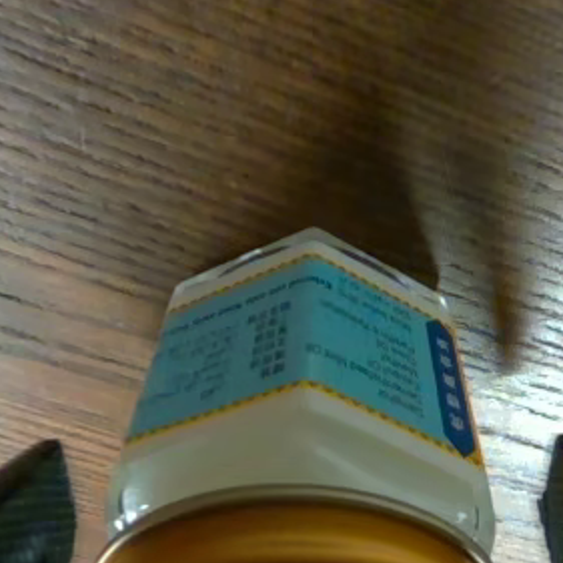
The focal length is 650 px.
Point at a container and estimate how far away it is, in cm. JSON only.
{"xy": [301, 489], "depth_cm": 5.5}
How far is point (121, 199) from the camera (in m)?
0.09
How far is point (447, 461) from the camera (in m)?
0.07
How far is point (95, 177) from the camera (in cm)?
8.9
